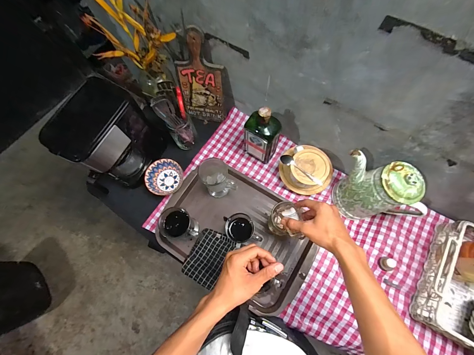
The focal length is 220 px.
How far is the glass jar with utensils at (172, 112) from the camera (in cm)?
62.6
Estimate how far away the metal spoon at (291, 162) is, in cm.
58.8
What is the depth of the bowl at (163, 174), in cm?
66.3
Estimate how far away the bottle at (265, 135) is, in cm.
60.7
